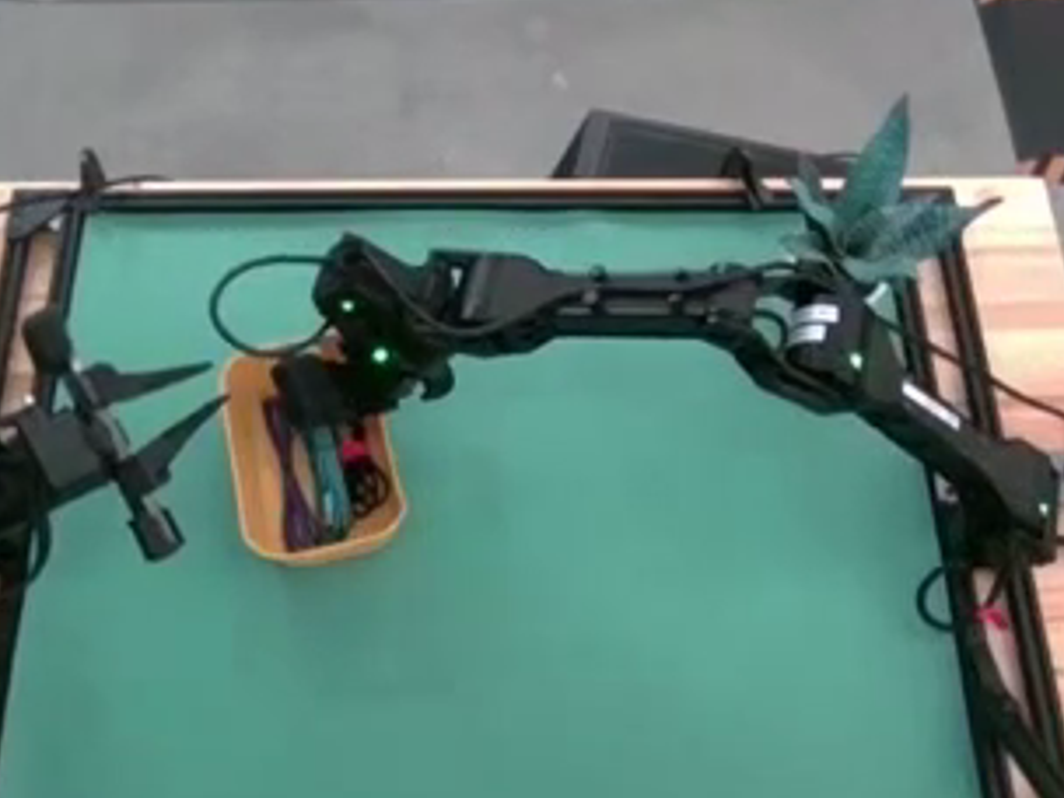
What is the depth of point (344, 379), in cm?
93.2
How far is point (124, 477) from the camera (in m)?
0.75
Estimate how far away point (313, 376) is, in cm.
89.9
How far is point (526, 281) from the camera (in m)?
0.83
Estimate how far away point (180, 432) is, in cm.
76.5
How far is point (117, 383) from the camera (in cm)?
75.3
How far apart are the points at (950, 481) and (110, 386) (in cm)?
65.2
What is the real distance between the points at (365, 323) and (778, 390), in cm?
33.7
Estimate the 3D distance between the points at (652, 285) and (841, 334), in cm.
13.6
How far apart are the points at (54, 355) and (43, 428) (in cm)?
6.8
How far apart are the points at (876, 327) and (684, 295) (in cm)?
14.3
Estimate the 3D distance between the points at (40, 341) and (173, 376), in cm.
8.9
